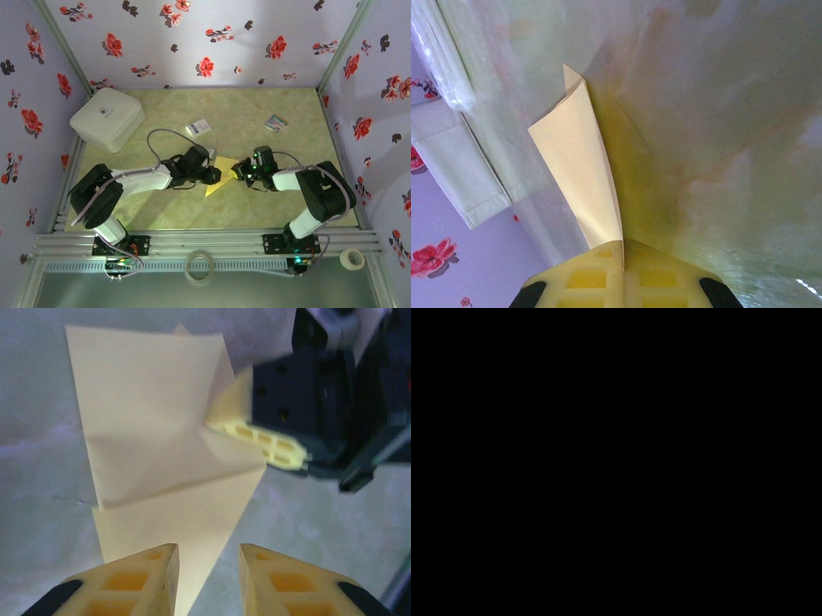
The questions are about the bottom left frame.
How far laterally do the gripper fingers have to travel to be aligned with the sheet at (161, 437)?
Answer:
From here, 3.0 cm to the left.
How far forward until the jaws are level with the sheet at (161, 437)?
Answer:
7.6 cm more.
